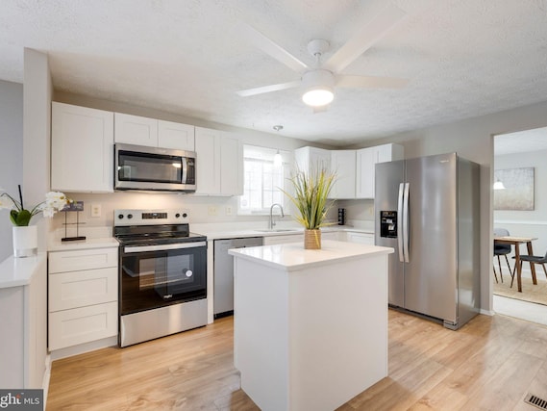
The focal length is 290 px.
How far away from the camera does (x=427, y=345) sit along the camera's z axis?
2568 mm

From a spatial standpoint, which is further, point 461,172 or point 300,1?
point 461,172

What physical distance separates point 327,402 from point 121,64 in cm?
278

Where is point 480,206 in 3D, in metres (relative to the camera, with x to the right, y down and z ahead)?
(2.48, 0.01, 3.36)

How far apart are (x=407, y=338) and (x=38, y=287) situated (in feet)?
9.77

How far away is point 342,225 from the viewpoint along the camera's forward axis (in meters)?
5.03

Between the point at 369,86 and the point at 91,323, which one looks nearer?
the point at 369,86

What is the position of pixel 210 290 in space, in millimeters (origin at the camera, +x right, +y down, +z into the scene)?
(-674, 906, 3121)

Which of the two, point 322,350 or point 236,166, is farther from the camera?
point 236,166

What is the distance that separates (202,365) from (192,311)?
75 cm

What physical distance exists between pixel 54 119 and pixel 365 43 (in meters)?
2.61

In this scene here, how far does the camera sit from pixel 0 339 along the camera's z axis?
141 cm

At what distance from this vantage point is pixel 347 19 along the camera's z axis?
1.67 meters

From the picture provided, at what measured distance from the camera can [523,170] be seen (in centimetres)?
525

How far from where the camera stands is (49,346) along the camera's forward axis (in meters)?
2.36

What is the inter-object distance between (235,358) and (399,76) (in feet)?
8.38

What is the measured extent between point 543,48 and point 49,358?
4350mm

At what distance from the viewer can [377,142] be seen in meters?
4.64

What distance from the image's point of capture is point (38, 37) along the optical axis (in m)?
1.96

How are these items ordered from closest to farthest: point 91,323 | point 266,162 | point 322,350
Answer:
point 322,350, point 91,323, point 266,162

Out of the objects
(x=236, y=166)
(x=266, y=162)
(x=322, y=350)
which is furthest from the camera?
(x=266, y=162)

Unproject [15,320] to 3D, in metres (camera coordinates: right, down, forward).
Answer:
(-1.24, 0.55, 1.44)

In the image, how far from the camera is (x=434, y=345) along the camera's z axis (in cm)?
257
